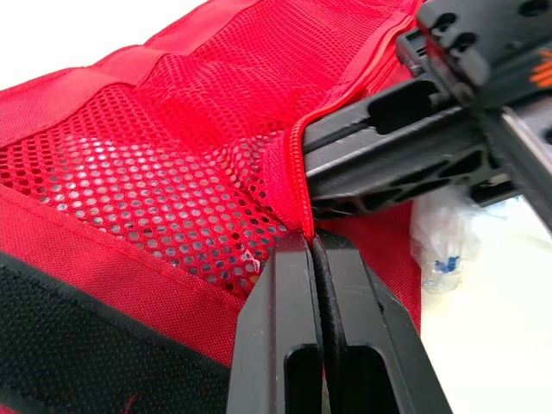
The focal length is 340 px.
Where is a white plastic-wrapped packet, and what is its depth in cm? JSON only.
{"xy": [445, 241], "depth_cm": 12.4}
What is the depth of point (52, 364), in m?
0.081
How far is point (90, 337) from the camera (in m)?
0.085
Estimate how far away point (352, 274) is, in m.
0.069
